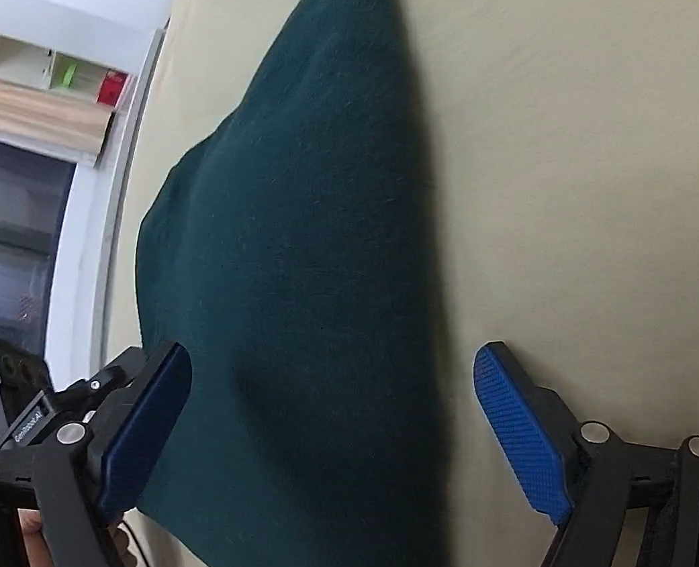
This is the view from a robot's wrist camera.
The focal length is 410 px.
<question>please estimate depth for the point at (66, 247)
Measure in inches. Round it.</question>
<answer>80</answer>
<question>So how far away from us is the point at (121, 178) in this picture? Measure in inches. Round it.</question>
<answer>50</answer>
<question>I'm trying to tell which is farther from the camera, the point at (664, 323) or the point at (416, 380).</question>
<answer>point at (416, 380)</answer>
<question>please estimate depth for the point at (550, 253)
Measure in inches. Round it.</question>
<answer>5</answer>
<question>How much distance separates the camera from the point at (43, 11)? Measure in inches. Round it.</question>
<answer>46</answer>
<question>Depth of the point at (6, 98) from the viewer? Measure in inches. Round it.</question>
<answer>63</answer>
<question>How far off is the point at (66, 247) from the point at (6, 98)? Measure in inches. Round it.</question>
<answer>39</answer>
